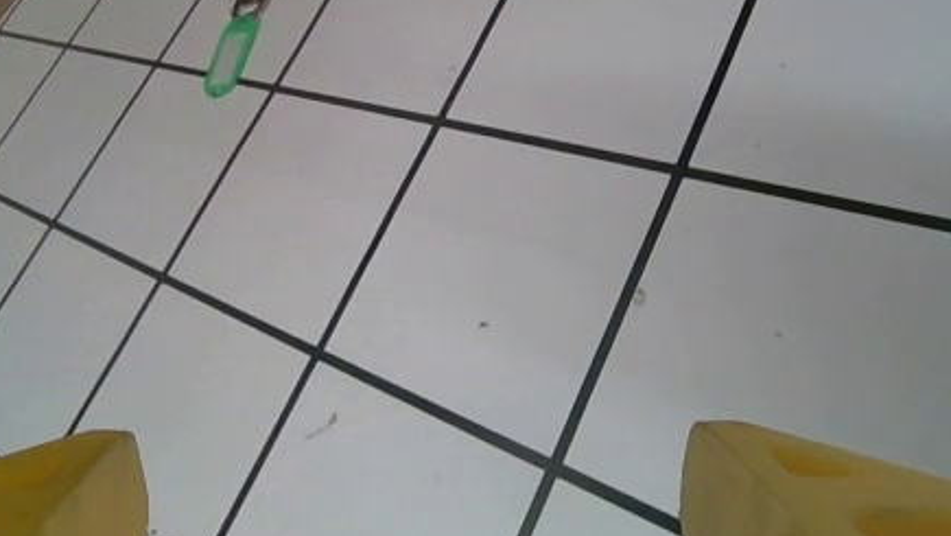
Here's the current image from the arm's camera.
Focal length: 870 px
Are the gripper and the green tag at (235, 44) aligned to within 5 cm?
1) Yes
2) No
2) No
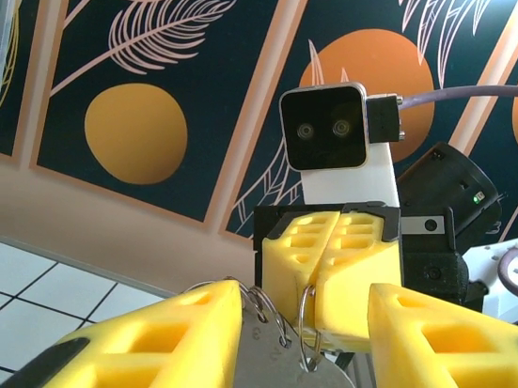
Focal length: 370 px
Are the gripper and the small tag at (266, 364) aligned to within 3.5 cm?
1) No
2) Yes
1) No
